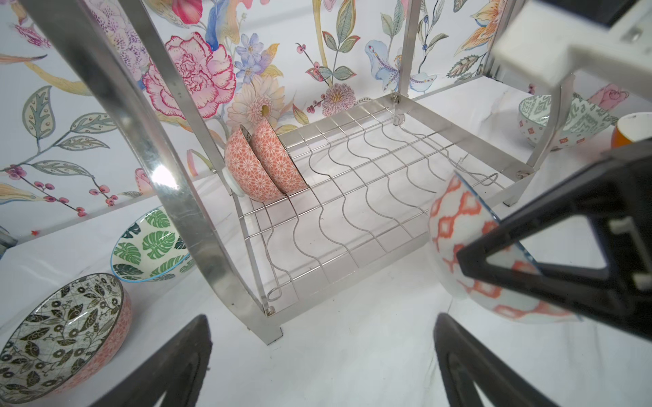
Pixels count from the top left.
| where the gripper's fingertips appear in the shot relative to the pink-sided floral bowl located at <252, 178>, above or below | below |
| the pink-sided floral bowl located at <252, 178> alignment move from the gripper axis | 91 millimetres to the left and 24 millimetres down |
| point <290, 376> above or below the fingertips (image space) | below |
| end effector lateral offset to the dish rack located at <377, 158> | 102 millimetres to the right |
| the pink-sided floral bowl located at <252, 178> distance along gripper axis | 212 millimetres |
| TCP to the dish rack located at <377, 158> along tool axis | 357 millimetres |
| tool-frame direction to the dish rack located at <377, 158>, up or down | down |
